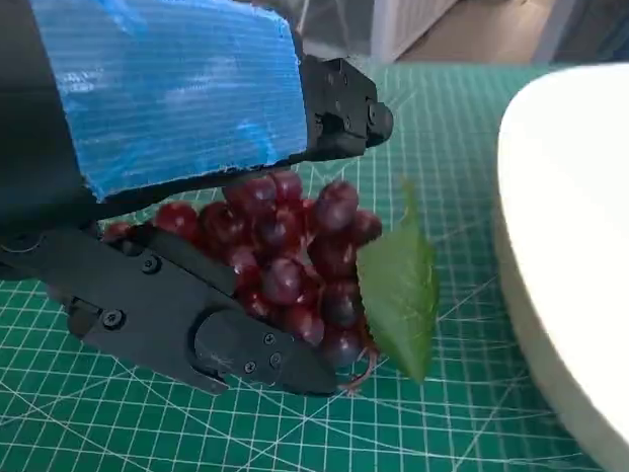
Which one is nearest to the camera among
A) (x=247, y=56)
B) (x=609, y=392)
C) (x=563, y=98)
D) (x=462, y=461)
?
(x=247, y=56)

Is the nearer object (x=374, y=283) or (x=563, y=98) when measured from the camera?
(x=374, y=283)

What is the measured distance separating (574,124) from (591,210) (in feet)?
0.168

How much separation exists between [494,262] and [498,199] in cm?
6.0

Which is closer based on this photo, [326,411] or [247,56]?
[247,56]

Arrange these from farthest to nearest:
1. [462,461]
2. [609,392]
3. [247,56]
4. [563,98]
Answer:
[563,98] > [462,461] > [609,392] > [247,56]

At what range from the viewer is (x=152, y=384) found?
0.175m

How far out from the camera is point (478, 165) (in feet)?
0.862

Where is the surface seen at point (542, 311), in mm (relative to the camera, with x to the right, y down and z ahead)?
(75, 25, 129)

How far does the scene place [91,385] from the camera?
17.5 cm

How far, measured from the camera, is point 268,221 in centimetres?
15.9

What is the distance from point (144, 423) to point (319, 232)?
10.9cm

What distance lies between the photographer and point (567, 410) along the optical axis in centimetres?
12.6

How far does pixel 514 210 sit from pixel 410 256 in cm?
4.8

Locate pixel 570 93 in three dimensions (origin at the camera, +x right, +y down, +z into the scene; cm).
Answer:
(14.4, -8.0, 22.2)

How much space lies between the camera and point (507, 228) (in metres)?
0.150

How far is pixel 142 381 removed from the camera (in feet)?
0.577

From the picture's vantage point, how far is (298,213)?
0.166 metres

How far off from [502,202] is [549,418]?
9.1 cm

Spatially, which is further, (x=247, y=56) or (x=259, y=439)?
(x=259, y=439)

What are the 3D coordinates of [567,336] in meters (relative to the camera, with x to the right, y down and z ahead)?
(0.079, 0.031, 0.123)

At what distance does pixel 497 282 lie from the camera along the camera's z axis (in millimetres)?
204

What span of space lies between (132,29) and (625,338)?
0.217 m
